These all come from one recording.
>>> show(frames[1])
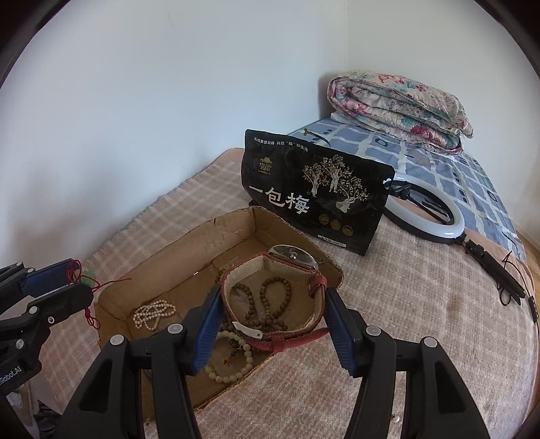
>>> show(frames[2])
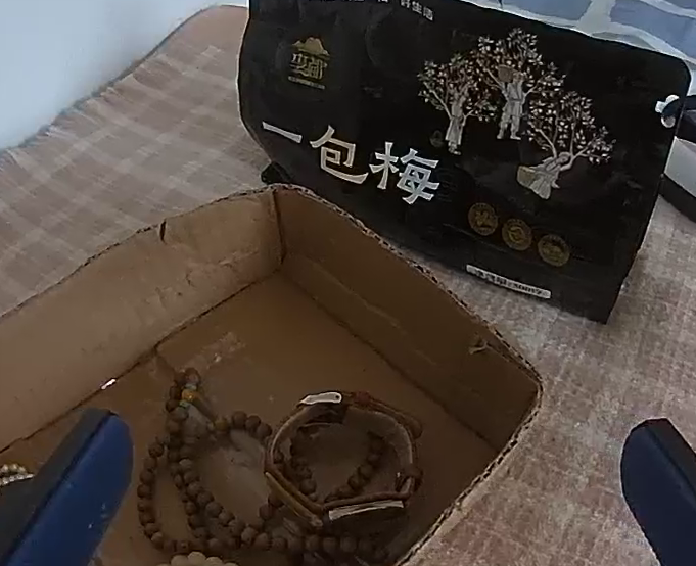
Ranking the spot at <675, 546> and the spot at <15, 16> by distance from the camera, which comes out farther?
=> The spot at <15, 16>.
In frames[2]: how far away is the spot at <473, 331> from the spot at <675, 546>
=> 6.0 inches.
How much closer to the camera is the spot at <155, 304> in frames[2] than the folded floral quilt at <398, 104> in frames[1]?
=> 15.3 inches.
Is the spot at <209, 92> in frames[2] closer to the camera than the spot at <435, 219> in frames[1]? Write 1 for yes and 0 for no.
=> 0
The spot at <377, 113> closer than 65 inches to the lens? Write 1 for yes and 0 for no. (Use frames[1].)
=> 1
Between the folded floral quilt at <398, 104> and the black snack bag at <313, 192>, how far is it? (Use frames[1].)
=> 32.9 inches.
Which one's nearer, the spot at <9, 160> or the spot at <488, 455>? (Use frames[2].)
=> The spot at <488, 455>.
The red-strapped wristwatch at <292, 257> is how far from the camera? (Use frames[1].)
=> 4.7 inches.
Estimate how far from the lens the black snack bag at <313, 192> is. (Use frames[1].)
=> 11.6 inches.
